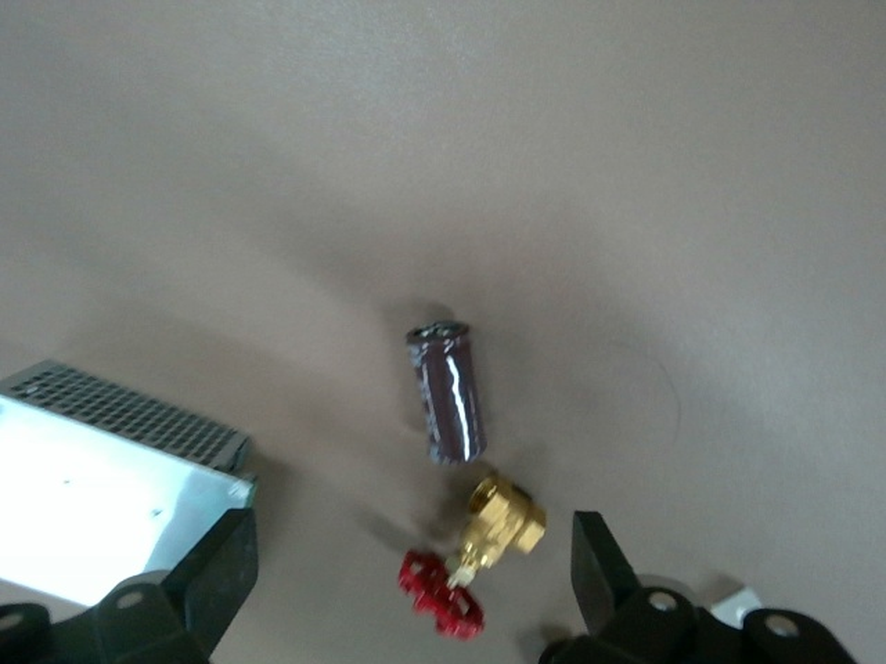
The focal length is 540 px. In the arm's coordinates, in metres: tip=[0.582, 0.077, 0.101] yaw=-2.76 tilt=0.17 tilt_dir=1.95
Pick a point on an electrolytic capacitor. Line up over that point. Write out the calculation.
Electrolytic capacitor: at (438, 345)
Where the gripper would land: (425, 423)
Offset right in the image: about 0.007 m
Offset up in the image: about 0.039 m
Image right, in the arm's axes = (cos(yaw), sin(yaw)) = (cos(-2.76), sin(-2.76)) = (-0.928, -0.372)
Image up, in the arm's axes = (-sin(yaw), cos(yaw)) = (0.372, -0.928)
Move = offset right * image right + offset up * image up = 0.007 * (-0.928, -0.372) + 0.039 * (0.372, -0.928) = (0.008, -0.039) m
Goal = tip + move = (0.582, 0.077) + (0.008, -0.039) = (0.590, 0.038) m
Distance to move = sqrt(0.008^2 + (-0.039)^2) = 0.040 m
Lined up before the move (within 0.02 m)? 0.040 >= 0.02, so no
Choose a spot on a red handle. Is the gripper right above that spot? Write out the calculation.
Red handle: at (457, 612)
Where the gripper would land: (425, 423)
Offset right in the image: about 0.014 m
Offset up in the image: about -0.093 m
Image right, in the arm's axes = (cos(yaw), sin(yaw)) = (cos(-2.76), sin(-2.76)) = (-0.928, -0.372)
Image up, in the arm's axes = (-sin(yaw), cos(yaw)) = (0.372, -0.928)
Move = offset right * image right + offset up * image up = 0.014 * (-0.928, -0.372) + (-0.093) * (0.372, -0.928) = (-0.048, 0.081) m
Goal = tip + move = (0.582, 0.077) + (-0.048, 0.081) = (0.534, 0.158) m
Distance to move = sqrt((-0.048)^2 + 0.081^2) = 0.094 m
Lined up (within 0.02 m)? 0.094 >= 0.02, so no
